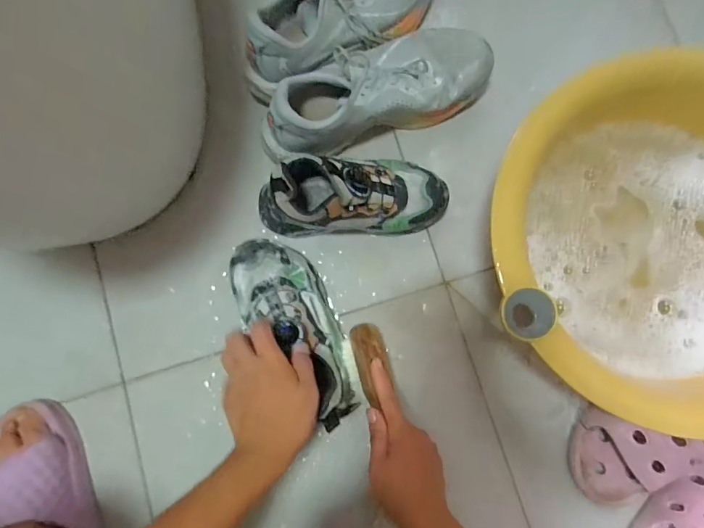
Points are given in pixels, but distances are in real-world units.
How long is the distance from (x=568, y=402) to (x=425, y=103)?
0.386 meters

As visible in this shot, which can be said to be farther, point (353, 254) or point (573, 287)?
point (353, 254)

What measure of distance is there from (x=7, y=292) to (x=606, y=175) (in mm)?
813

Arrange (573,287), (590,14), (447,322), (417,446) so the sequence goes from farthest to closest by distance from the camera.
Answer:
(590,14) > (447,322) > (573,287) > (417,446)

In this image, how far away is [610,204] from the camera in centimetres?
49.7

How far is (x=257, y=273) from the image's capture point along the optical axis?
49.6 centimetres

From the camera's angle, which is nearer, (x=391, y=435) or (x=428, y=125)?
(x=391, y=435)

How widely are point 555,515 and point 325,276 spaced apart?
37.4cm

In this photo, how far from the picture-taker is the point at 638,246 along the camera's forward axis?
1.619 feet

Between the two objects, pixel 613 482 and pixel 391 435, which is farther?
pixel 613 482

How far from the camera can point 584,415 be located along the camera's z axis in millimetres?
510

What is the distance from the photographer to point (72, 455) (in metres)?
0.490

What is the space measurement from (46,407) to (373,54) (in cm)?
55.8

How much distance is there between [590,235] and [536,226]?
5.9 centimetres

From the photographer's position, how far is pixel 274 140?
518 millimetres

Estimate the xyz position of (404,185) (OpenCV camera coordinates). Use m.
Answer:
(0.061, -0.090, 0.510)

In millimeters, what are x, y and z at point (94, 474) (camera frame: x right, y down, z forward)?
(-289, 237, 500)

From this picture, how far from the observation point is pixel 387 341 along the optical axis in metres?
0.532

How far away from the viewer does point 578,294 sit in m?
0.477

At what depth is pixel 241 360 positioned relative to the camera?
1.371 feet

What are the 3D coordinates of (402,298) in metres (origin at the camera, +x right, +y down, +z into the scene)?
(0.062, 0.042, 0.543)

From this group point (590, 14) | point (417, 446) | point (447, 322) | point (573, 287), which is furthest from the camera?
point (590, 14)

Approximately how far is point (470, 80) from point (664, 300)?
32.2cm
